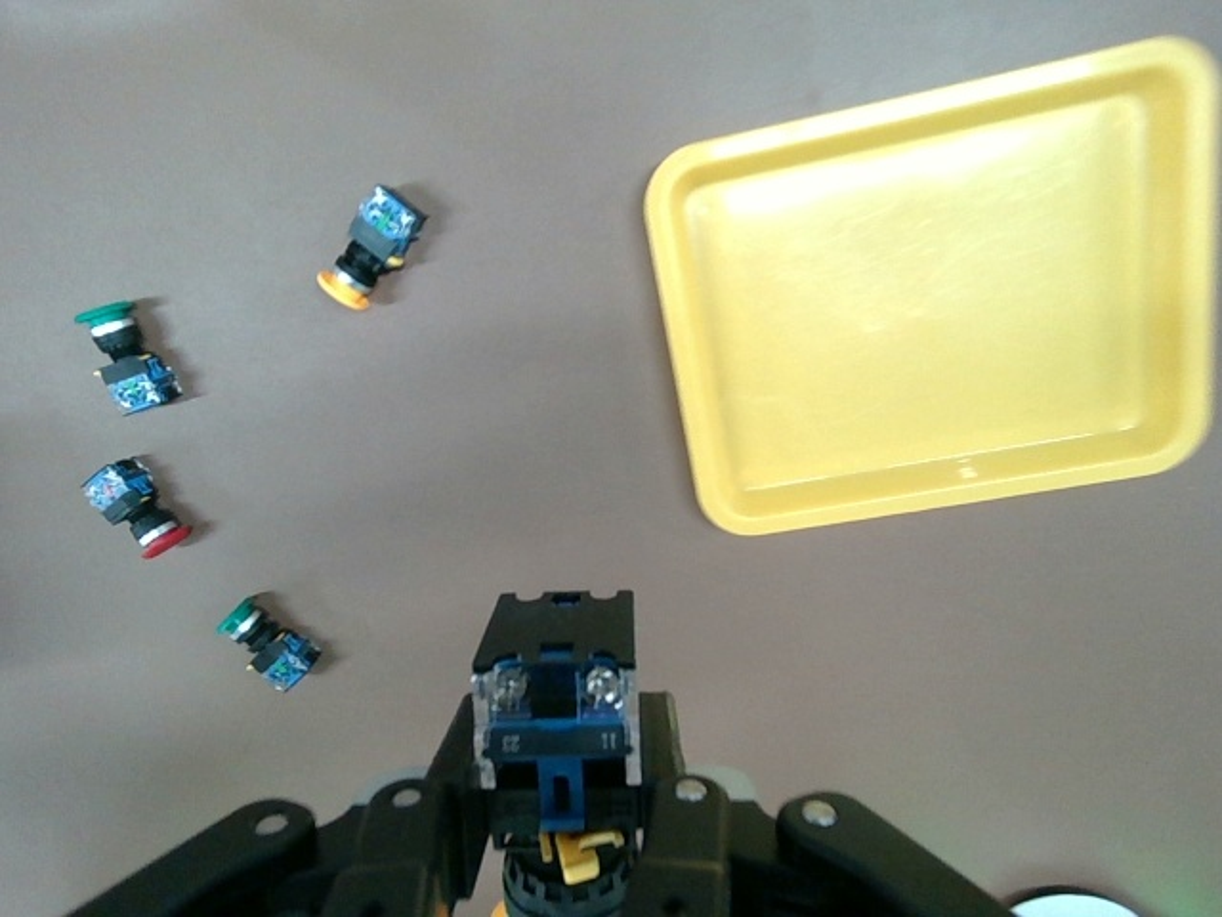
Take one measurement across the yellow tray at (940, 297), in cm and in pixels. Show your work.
True size ≈ 26.3 cm
Edges: (921, 95), (994, 497)
Size in pixels = √((994 − 921)² + (497 − 95)²) = 409 px
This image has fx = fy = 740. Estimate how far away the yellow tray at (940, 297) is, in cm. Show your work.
Distance from the camera = focal length × true size / size in pixels = 740 × 26.3 / 409 = 47.6 cm
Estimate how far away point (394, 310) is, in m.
0.532
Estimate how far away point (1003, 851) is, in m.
0.614
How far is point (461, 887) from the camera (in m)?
0.124
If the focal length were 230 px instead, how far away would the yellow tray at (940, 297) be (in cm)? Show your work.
Distance from the camera = focal length × true size / size in pixels = 230 × 26.3 / 409 = 14.8 cm
